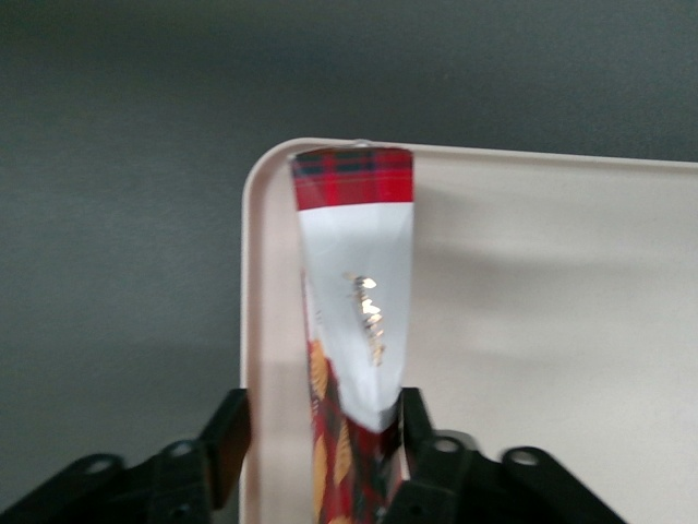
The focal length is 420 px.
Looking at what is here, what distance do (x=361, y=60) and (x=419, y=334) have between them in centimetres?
15.8

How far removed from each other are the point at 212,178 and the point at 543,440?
0.828 ft

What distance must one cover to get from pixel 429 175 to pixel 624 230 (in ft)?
0.403

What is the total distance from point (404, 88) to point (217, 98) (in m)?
0.102

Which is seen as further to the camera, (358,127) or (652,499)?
(652,499)

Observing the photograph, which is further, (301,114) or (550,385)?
(550,385)

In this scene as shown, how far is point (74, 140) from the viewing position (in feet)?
0.737

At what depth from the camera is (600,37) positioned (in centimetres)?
23.9

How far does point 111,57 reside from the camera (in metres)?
0.221

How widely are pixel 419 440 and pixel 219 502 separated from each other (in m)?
0.061

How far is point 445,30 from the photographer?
23.2 cm

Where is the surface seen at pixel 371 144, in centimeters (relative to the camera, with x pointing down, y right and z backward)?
(-6.8, 1.1, -23.4)

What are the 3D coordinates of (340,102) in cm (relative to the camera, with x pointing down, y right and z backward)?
(-9.1, -0.6, -23.3)

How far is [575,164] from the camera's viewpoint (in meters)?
0.243

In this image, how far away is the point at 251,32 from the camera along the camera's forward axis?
22.5 cm

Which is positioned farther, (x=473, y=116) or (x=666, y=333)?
(x=666, y=333)

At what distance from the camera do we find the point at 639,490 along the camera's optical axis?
0.269m

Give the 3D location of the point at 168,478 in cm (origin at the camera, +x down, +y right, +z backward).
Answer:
(4.9, -4.3, -9.8)

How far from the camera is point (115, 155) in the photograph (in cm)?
22.7

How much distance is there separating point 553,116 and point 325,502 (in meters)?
0.232

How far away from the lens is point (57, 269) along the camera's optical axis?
232 millimetres
